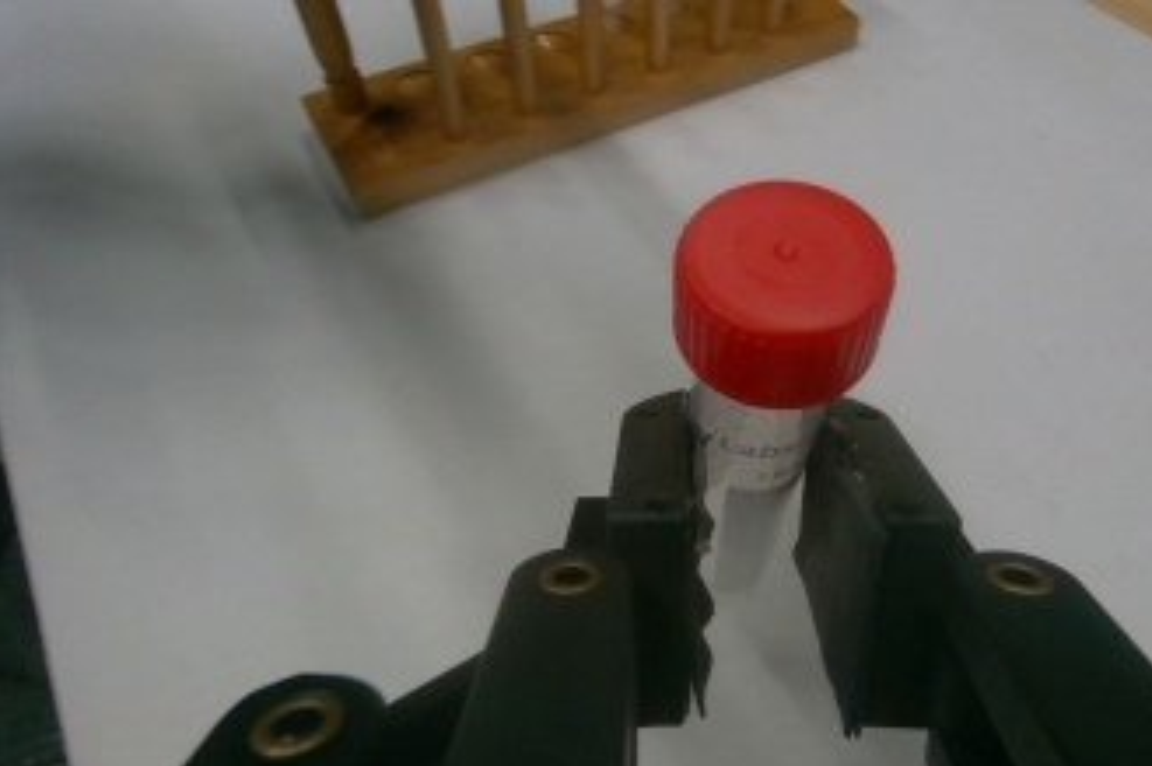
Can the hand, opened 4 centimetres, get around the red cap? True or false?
true

